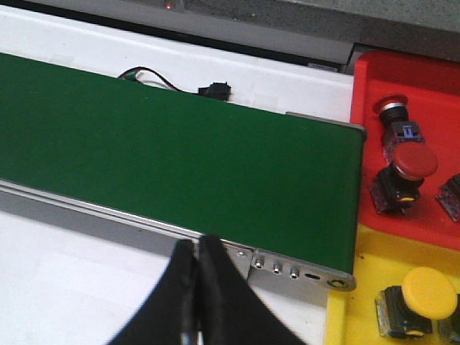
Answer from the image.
Compared with the jaws, the red-capped push button at <415, 161> is off to the right.
Compared with the fingertips, the yellow button at <429, 292> sits off to the side by 17 cm right.
Viewed through the wrist-mounted camera, the yellow button at <429, 292> is displaced vertically from the gripper's boresight by 13 cm down.
The along-axis distance from the fingertips to the yellow button at <429, 292> works out to 16 cm.
